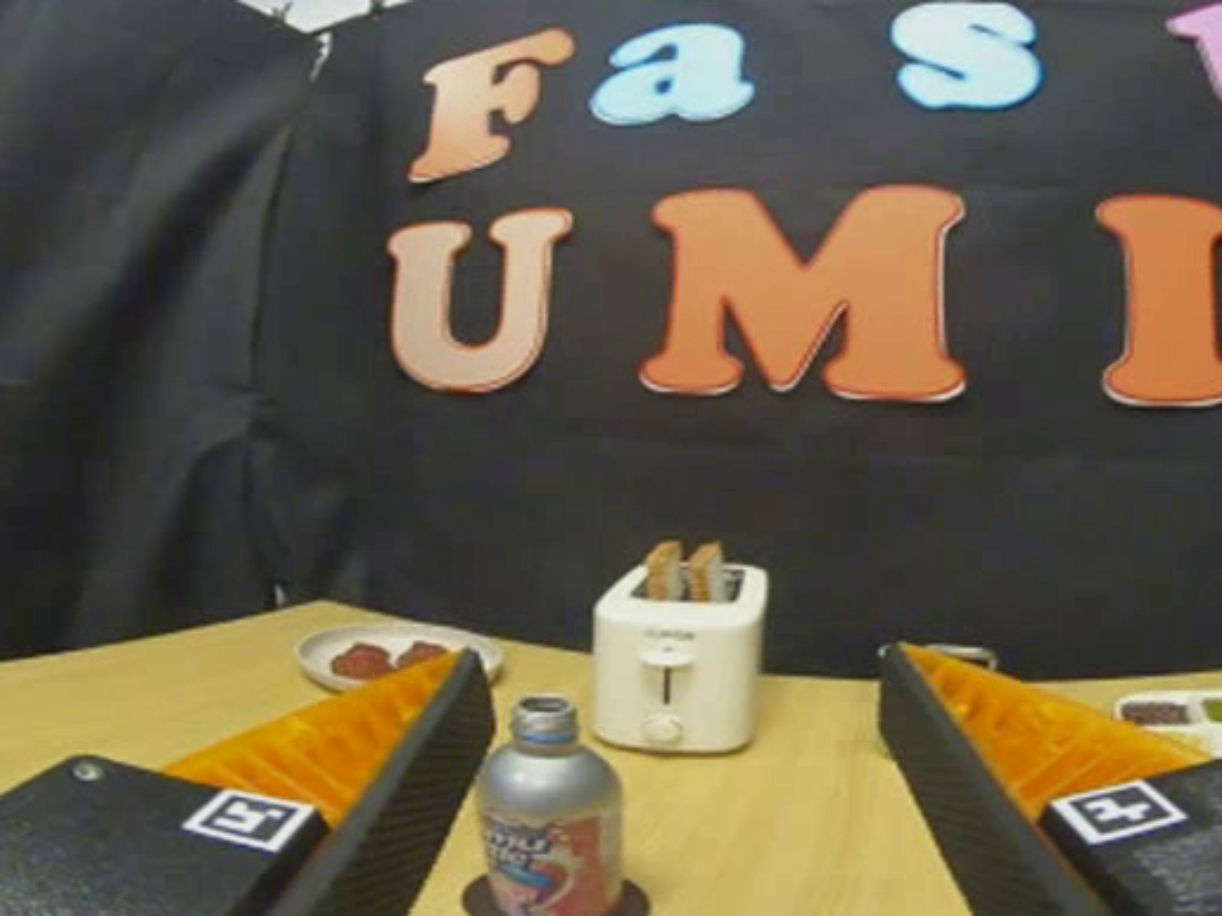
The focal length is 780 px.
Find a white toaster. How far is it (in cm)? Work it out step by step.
Pixel: (677, 653)
Edges: (594, 652), (760, 660)
Apparent span = sqrt((760 - 594)^2 + (660 - 652)^2) = 166 px
Physical span ≈ 11.9 cm
Distance = focal length * physical span / apparent span = 780 * 11.9 / 166 = 55.9 cm
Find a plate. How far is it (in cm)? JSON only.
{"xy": [392, 637], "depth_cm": 76.5}
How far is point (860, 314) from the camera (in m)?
0.803
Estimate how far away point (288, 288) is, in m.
1.016
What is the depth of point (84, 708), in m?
0.447
